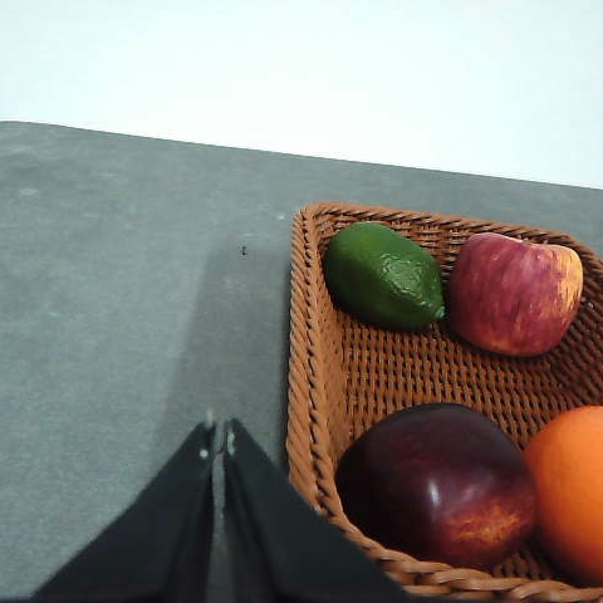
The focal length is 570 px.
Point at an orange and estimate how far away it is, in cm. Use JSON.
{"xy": [575, 489], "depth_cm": 20.4}
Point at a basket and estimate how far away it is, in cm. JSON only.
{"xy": [317, 364], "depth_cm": 24.1}
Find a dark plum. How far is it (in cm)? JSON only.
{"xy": [439, 484], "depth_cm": 19.2}
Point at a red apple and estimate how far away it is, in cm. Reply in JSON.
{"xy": [515, 290], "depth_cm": 31.7}
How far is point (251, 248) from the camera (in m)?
0.480
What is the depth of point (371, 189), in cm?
63.4
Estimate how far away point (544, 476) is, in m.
0.216
